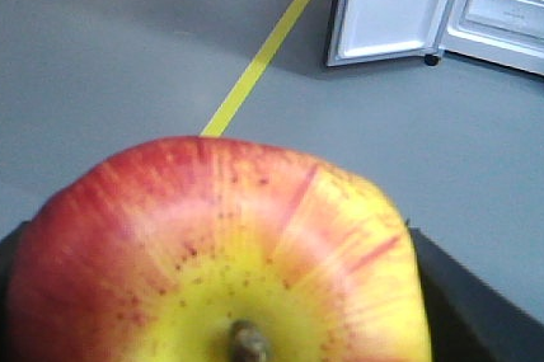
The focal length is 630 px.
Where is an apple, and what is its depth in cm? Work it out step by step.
Position in the image: (215, 286)
Endpoints: (8, 287), (420, 287)
Size in the image = 420 - 8 = 412 px
Physical size: about 6.1 cm
Depth = focal length * physical size / size in the image = 630 * 6.1 / 412 = 9.3 cm
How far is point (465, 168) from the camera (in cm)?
172.1
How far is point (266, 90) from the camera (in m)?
1.946
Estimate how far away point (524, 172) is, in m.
1.717
